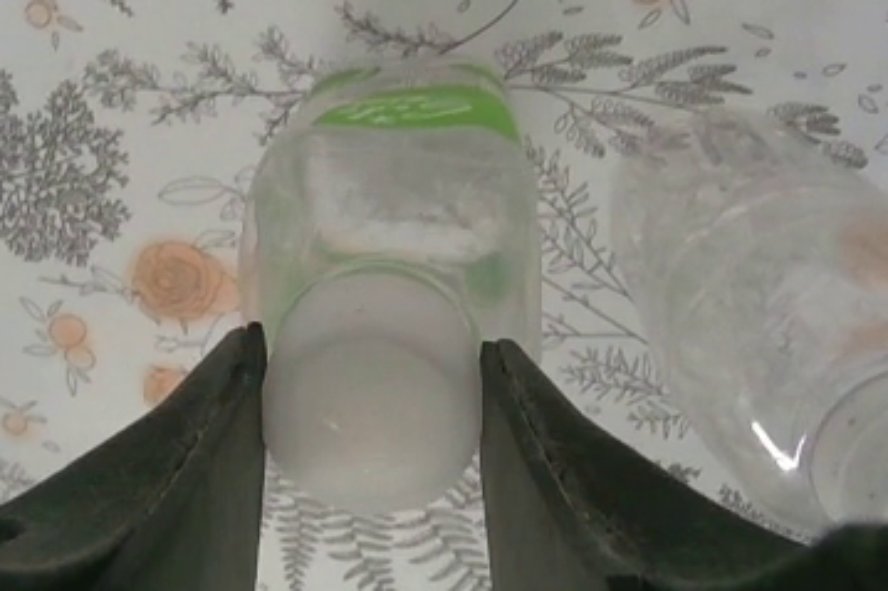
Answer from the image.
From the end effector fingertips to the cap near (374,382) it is 0.4 inches.
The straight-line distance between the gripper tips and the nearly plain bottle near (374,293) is 0.4 inches.
